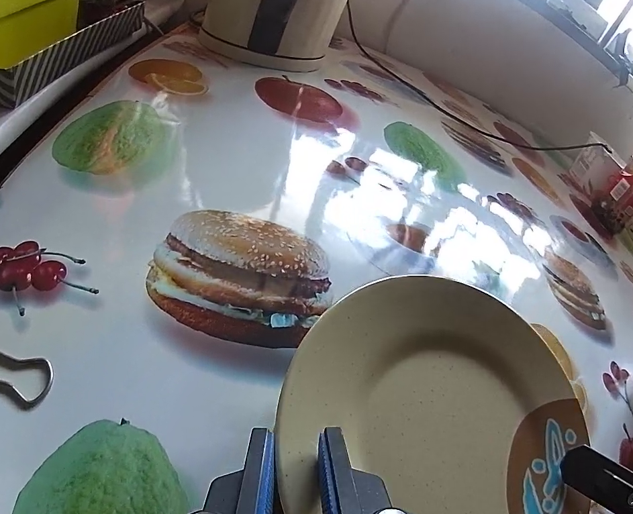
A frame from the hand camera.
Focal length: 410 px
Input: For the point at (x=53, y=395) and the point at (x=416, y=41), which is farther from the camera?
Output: point at (x=416, y=41)
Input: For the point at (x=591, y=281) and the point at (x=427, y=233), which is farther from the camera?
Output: point at (x=591, y=281)
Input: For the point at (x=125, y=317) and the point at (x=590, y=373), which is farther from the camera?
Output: point at (x=590, y=373)
